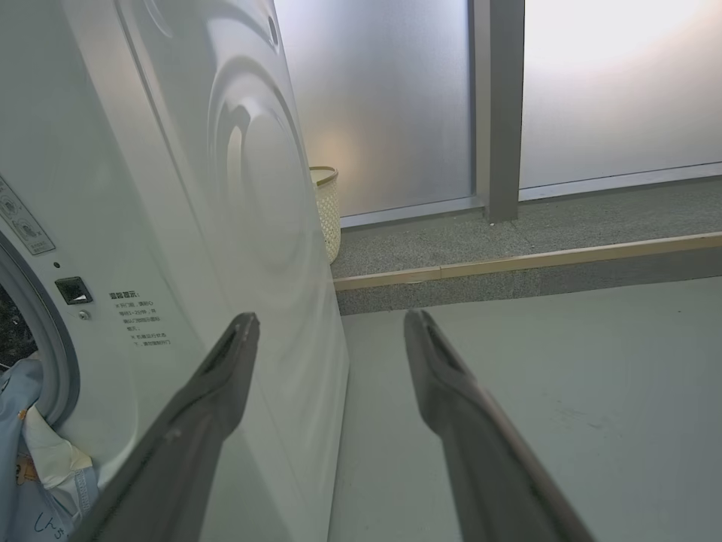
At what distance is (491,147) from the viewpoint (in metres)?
1.05

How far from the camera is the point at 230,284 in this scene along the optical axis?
0.33 m

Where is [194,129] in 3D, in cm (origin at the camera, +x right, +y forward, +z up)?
(-13.7, 28.9, 11.7)

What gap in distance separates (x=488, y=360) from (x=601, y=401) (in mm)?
225

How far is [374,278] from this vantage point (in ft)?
3.49

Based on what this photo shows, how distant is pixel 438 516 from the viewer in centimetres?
57.4

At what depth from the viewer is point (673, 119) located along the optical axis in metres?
1.10

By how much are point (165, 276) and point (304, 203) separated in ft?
1.23

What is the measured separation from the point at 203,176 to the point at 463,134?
1.01 metres

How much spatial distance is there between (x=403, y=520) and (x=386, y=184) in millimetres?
941

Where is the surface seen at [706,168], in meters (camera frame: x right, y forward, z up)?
(1.051, 1.156, 0.311)

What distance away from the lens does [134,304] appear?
25.9 cm

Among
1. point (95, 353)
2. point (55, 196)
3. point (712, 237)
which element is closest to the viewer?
point (55, 196)

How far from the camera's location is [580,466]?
626mm

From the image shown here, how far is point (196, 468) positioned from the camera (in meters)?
0.07

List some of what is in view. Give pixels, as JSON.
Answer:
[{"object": "pale lattice bin", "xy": [326, 218]}]

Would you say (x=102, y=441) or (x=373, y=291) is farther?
(x=373, y=291)

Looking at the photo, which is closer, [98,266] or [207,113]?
[98,266]
